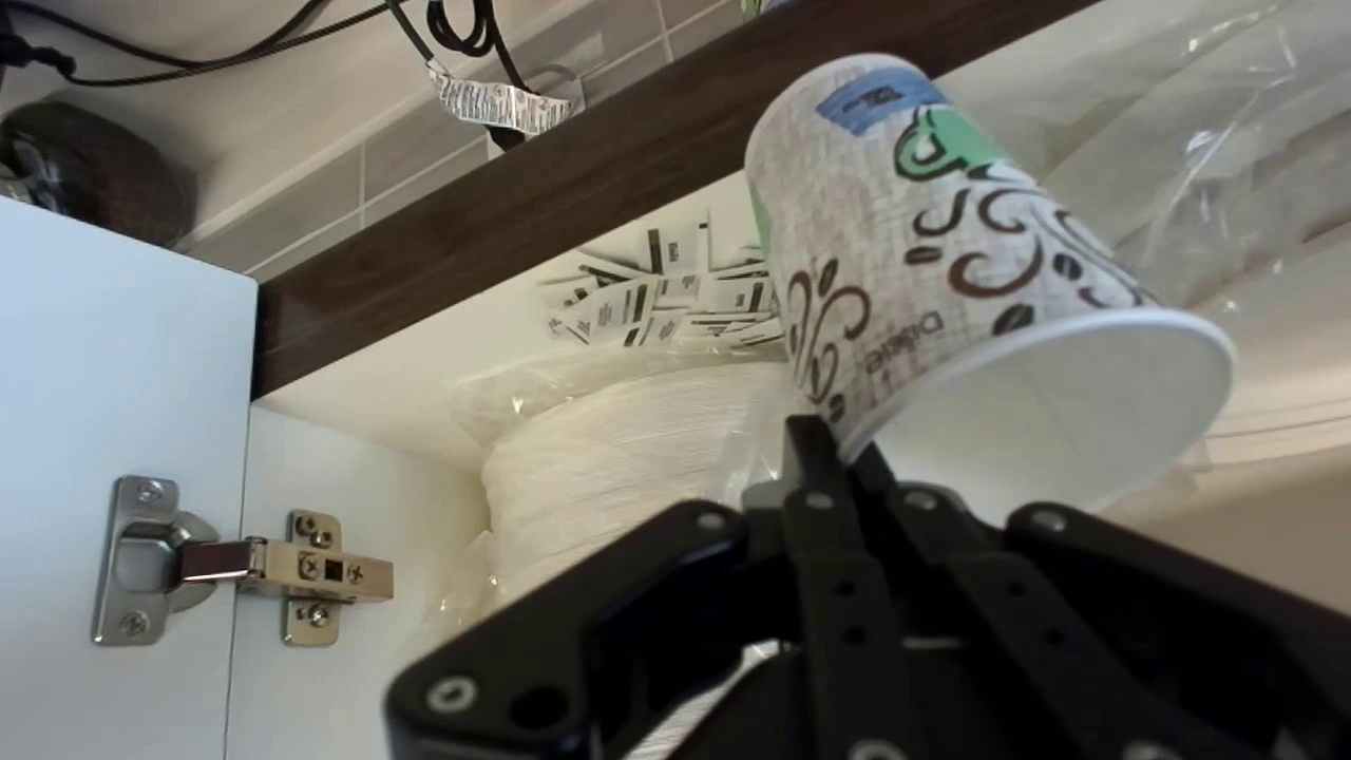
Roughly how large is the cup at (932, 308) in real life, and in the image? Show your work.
Real size: about 12.6 cm
Opposite edges: (747, 148), (1137, 485)
Size in pixels = sqrt((1137 - 747)^2 + (485 - 148)^2) = 515 px
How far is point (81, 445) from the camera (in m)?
0.26
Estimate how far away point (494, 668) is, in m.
0.09
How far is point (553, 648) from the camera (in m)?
0.09
